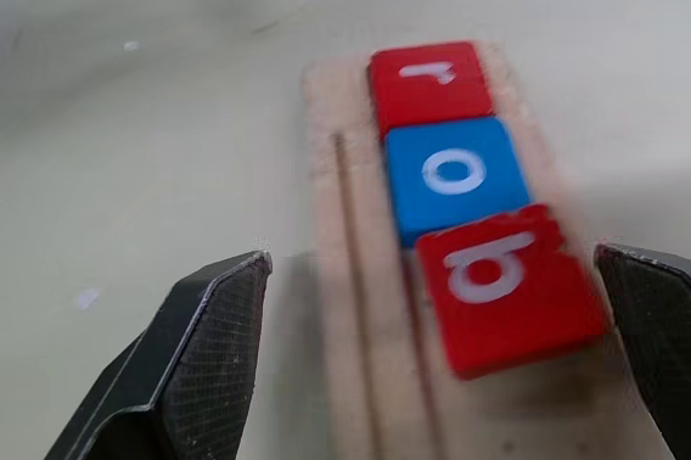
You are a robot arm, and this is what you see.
how wide the block at <455, 175> is (centimeters)? Number only.
3.1
